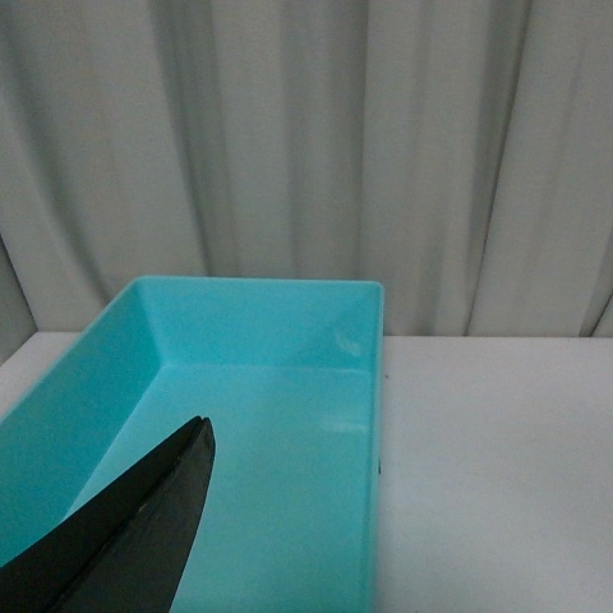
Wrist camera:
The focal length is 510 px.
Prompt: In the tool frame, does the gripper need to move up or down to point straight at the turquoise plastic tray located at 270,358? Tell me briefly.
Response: It's down in the gripper's frame.

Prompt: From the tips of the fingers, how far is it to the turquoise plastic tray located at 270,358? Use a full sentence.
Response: Right now, the turquoise plastic tray located at 270,358 is 44.0 centimetres from the gripper tips.

